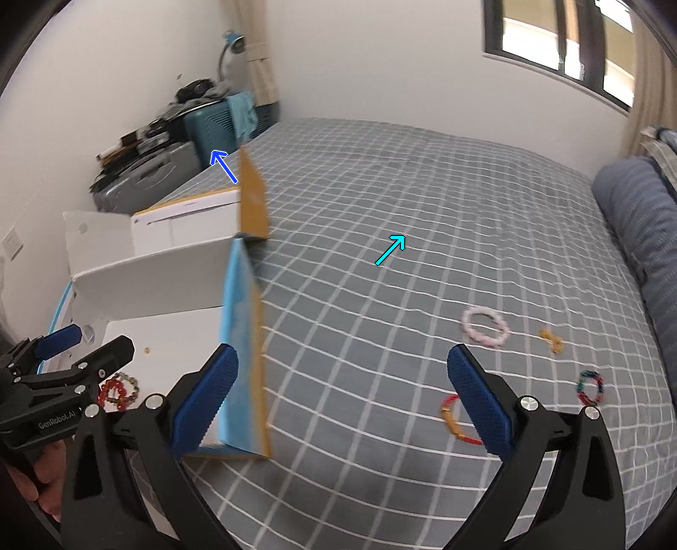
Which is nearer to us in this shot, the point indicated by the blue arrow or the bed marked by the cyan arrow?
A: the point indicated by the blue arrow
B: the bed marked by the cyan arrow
B
